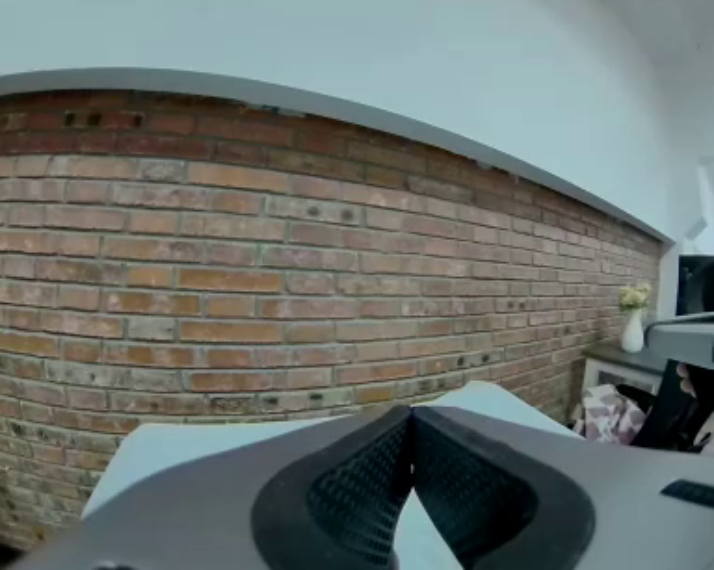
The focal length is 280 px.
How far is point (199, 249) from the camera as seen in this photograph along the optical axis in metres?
0.596

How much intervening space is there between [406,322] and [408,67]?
66.0 cm

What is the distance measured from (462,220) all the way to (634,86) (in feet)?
5.890

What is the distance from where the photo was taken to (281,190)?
25.16 inches

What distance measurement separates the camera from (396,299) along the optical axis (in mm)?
748

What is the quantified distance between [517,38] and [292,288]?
3.609ft

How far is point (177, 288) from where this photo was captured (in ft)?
1.924

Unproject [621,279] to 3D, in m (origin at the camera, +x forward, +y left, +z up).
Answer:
(1.186, -1.507, 0.016)

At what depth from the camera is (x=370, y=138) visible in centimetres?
69.1

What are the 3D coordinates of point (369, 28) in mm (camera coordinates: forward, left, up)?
(521, -5, 604)

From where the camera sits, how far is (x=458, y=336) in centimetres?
82.0

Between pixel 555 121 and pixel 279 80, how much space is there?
0.896 m

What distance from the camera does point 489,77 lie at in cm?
63.6

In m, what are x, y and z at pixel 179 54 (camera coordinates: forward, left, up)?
(0.419, 0.367, 0.437)

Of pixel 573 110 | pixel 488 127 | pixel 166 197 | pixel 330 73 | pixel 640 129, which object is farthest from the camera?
pixel 640 129

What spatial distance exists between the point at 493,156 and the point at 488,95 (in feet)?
0.592

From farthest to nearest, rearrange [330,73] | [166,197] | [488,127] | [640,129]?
1. [640,129]
2. [488,127]
3. [166,197]
4. [330,73]

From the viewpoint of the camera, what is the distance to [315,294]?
0.680m

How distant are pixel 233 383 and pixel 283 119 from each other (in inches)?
25.01

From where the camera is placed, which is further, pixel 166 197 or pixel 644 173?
pixel 644 173

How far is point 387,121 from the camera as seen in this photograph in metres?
0.605

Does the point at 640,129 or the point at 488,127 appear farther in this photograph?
the point at 640,129

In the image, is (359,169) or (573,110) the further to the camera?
(573,110)
